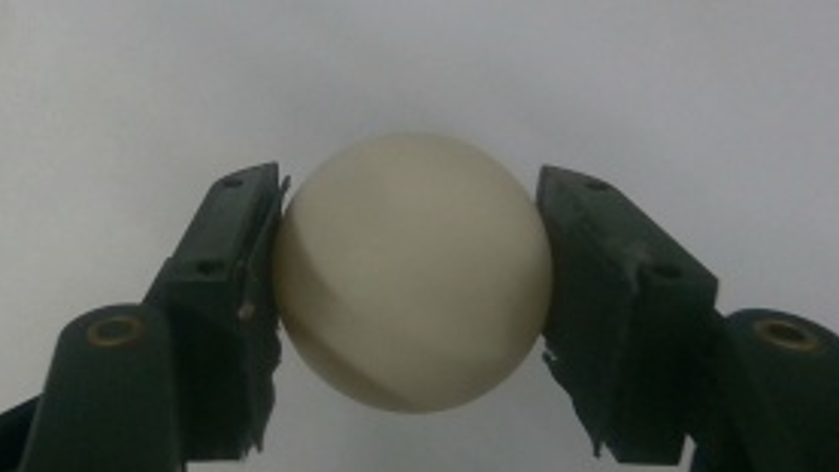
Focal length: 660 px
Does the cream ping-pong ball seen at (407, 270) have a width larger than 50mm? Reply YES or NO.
NO
